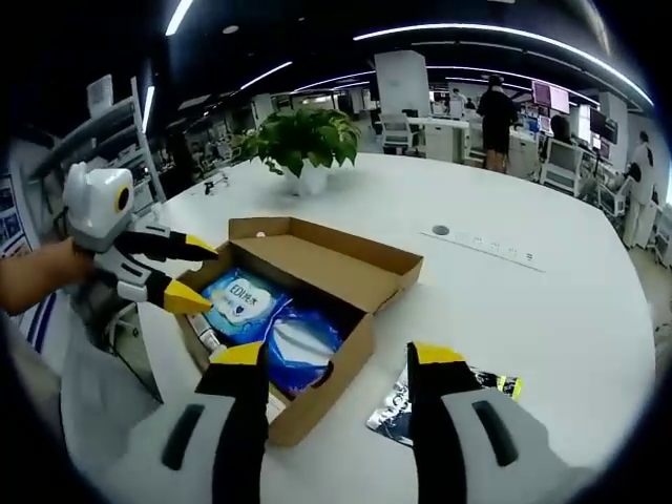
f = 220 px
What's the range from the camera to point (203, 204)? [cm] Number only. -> 91.2
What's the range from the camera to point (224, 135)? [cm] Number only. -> 518.4
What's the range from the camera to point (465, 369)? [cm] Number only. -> 6.1
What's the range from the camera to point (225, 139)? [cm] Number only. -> 498.5
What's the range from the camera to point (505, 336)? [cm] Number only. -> 22.2
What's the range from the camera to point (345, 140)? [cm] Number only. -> 61.1
